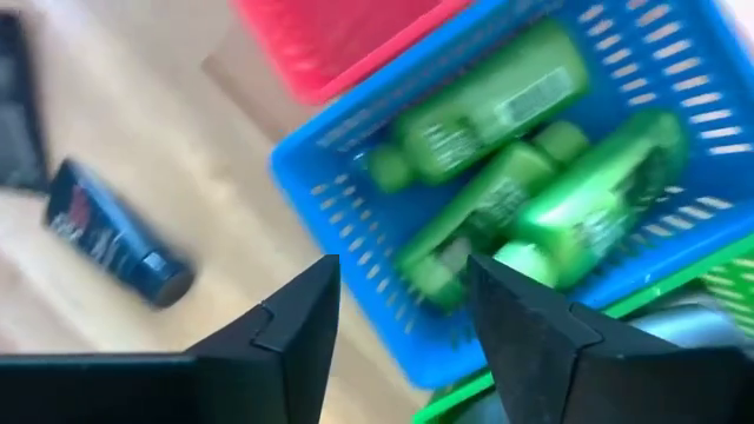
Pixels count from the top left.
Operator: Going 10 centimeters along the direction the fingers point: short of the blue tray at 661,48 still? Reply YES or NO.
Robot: NO
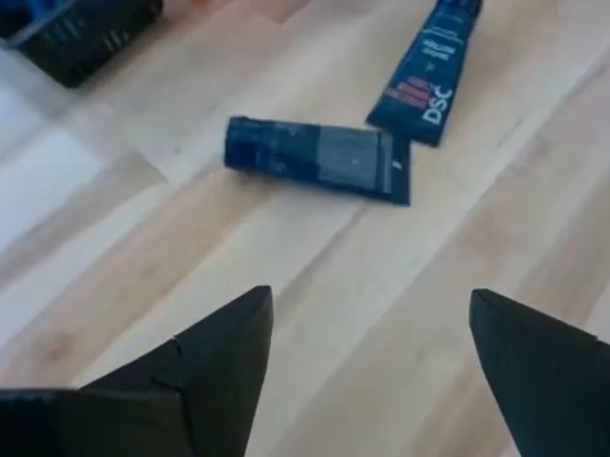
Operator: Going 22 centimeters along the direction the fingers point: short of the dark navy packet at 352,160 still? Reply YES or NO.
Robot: NO
